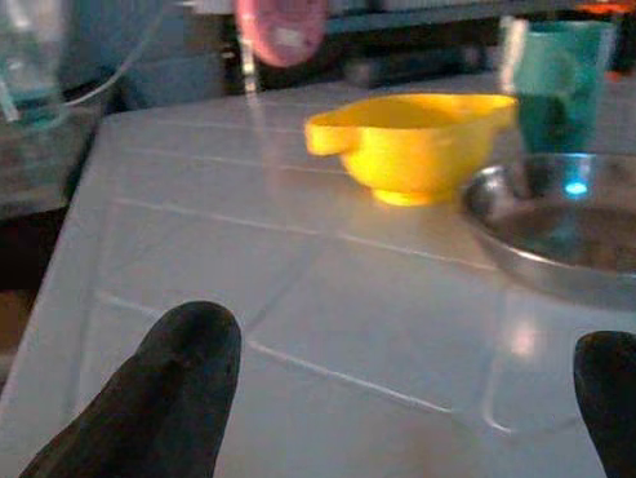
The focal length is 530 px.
Width of the yellow bowl near (x=413, y=147) please. I need it in centimetres. Just the number.
Answer:
11.4
